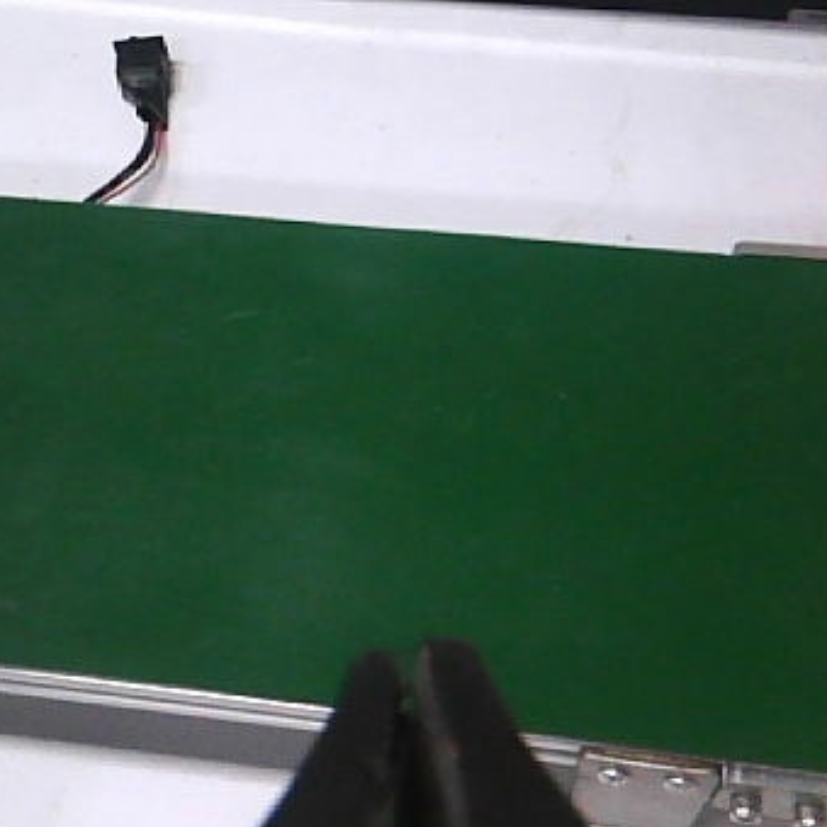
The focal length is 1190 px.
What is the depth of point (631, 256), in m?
0.352
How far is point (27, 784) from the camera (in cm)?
35.6
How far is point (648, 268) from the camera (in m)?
0.350
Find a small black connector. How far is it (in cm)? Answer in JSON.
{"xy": [139, 54], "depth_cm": 48.2}
